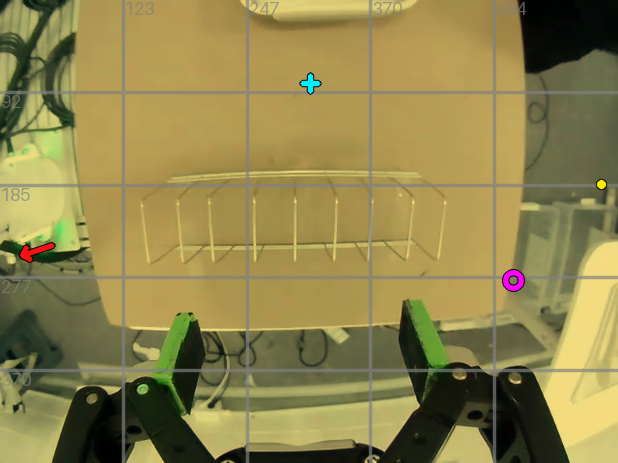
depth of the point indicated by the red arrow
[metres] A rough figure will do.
0.5 m
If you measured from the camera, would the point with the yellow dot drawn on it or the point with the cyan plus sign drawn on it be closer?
the point with the cyan plus sign drawn on it
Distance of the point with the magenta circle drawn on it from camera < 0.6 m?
no
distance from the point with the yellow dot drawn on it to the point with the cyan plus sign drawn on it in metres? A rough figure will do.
1.7 m
